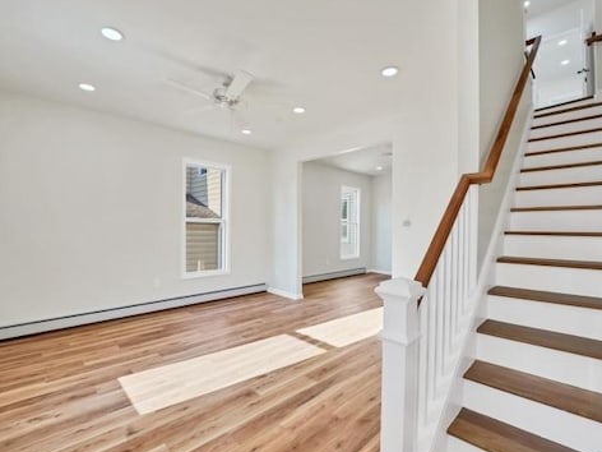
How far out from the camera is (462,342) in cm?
160

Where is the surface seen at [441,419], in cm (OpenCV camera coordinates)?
(65, 88, 137)

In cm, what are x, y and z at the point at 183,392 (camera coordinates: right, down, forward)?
(-90, 128, 235)

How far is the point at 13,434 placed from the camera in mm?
1901

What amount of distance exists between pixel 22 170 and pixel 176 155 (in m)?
1.79

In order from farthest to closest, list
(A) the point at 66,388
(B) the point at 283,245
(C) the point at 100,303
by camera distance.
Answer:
1. (B) the point at 283,245
2. (C) the point at 100,303
3. (A) the point at 66,388

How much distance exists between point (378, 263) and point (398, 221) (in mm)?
4754

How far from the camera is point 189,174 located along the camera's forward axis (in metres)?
5.01

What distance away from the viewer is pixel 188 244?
495cm

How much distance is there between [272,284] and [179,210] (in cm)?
216

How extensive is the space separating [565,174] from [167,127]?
475cm

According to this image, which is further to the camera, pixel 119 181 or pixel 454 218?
pixel 119 181

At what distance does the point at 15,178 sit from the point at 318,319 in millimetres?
3932

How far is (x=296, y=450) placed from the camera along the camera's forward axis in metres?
1.73

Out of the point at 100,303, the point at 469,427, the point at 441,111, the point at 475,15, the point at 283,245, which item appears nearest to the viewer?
the point at 469,427

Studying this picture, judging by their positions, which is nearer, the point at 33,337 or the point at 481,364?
the point at 481,364

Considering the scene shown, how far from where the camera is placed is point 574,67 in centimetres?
551

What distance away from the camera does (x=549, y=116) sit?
128 inches

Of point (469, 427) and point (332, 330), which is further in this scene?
point (332, 330)

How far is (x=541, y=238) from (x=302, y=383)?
2060 millimetres

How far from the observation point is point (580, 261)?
1897 millimetres

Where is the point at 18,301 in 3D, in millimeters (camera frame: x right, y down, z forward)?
(-3152, 850, 3457)

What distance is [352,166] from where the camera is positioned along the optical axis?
7064mm
